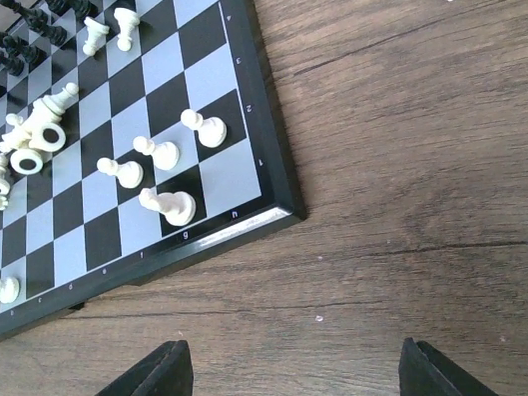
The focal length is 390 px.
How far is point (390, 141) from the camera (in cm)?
17.8
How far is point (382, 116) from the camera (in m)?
0.182
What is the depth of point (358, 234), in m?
0.176
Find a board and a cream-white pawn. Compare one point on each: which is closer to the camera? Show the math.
Board: pixel (74, 234), depth ~ 24.8 cm
Cream-white pawn: pixel (176, 206), depth ~ 19.5 cm
Comparison: 19.5 < 24.8
Closer to the camera: cream-white pawn
